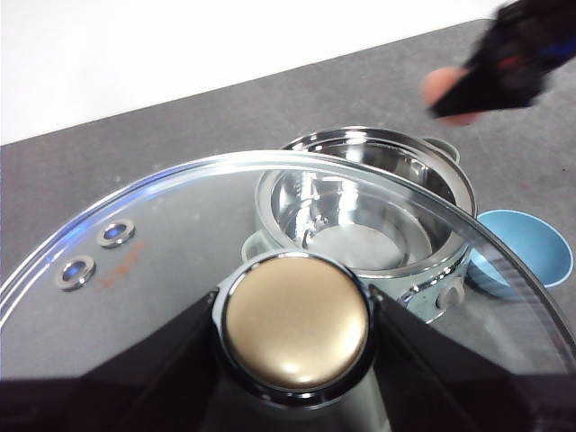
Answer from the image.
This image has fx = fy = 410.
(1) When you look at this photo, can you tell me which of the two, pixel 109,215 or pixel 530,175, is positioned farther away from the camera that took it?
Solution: pixel 530,175
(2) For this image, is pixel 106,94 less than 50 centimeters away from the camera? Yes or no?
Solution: No
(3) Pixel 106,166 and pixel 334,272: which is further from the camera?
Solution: pixel 106,166
